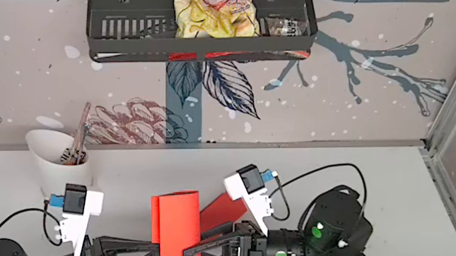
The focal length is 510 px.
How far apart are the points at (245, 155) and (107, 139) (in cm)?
34.3
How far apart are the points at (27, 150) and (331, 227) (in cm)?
62.7
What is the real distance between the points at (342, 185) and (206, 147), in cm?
65.8
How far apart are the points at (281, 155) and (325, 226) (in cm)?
66.7
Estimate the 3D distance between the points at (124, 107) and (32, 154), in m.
0.296
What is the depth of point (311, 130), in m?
1.263
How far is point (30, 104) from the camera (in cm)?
121.2
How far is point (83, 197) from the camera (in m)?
0.618
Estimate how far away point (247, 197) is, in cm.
65.9
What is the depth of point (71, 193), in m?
0.616
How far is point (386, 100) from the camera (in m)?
1.218
